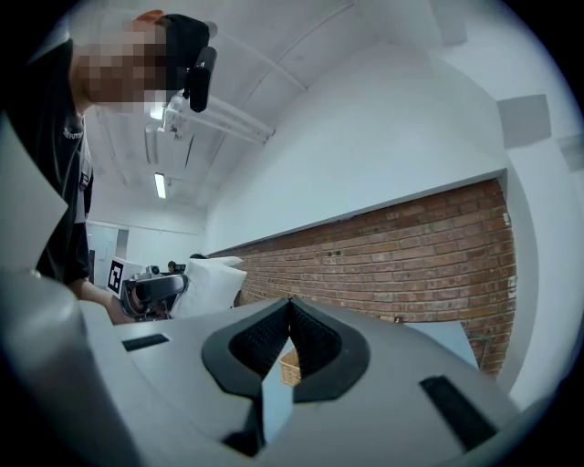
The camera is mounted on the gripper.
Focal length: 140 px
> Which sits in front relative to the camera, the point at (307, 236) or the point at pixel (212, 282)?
The point at pixel (212, 282)
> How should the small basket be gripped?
Grip it gently by its rim so that its sides aren't crushed.
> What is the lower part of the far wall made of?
Reddish-brown brick
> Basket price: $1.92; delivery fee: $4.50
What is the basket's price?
$1.92
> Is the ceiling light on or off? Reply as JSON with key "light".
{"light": "on"}
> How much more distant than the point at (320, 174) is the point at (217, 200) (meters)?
2.40m
